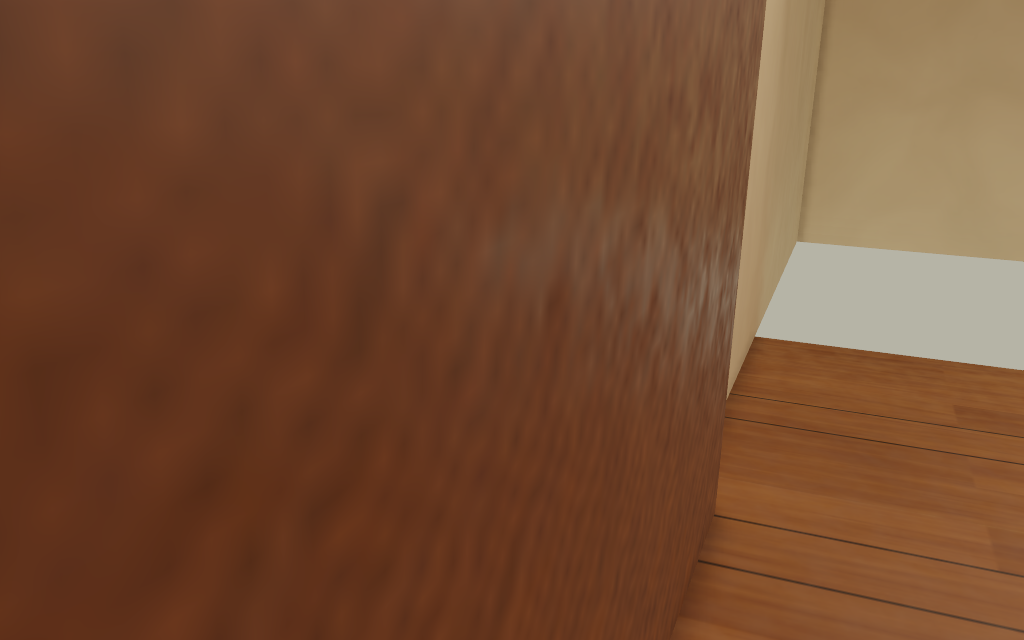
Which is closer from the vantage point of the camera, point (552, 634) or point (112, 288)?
point (112, 288)

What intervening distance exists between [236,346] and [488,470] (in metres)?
0.177

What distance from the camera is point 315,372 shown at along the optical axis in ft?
0.739

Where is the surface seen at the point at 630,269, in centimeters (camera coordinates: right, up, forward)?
(7.5, 3.2, 54.8)

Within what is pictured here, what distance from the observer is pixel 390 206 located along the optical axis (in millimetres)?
251

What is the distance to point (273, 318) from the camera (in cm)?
20.5

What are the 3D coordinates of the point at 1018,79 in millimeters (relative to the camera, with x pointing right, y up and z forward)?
(1754, 833, 3012)

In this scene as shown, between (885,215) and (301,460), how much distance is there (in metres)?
3.405

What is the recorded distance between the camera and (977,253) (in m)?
3.188

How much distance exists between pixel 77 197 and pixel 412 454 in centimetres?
15.7

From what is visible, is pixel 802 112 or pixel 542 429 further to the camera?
pixel 802 112

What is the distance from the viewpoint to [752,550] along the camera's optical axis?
3.725ft

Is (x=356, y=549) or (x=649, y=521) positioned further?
(x=649, y=521)

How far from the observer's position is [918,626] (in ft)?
3.231

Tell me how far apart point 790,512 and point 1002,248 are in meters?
2.421

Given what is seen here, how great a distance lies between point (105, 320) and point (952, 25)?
3466mm

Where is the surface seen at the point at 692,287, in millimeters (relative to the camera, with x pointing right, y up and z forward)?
(164, 30, 789)

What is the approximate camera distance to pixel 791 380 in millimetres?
1797

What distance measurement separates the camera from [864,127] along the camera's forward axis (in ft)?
10.581

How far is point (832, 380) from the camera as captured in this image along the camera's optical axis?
1.804 m

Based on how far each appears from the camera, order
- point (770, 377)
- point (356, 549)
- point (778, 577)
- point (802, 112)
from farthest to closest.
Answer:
point (802, 112)
point (770, 377)
point (778, 577)
point (356, 549)

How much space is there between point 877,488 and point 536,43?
3.864 feet

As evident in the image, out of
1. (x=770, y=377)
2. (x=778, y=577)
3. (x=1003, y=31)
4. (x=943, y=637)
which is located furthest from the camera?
(x=1003, y=31)
